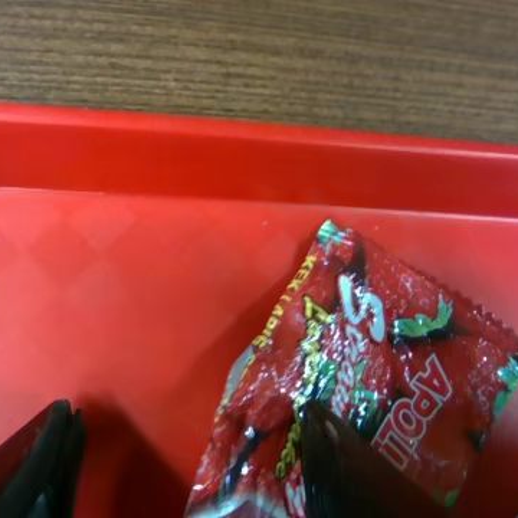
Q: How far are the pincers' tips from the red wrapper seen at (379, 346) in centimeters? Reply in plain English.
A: Around 4 centimetres, I'd say.
